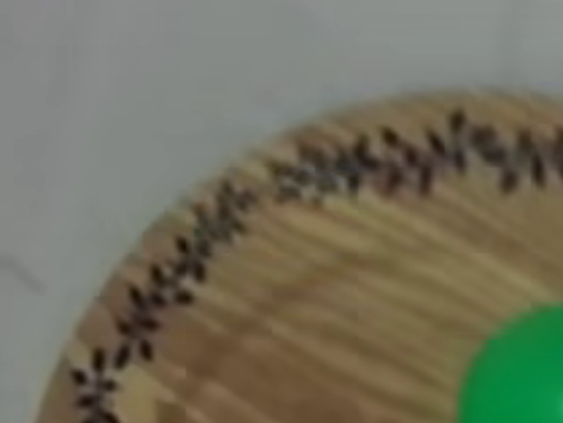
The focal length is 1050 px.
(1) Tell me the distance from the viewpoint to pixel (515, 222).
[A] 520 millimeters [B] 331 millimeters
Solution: B
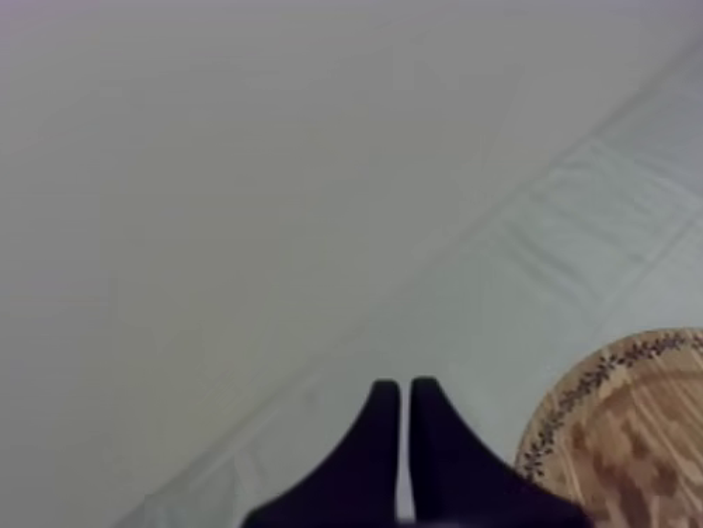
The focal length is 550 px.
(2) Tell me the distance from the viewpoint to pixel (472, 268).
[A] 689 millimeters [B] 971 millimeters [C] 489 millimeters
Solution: A
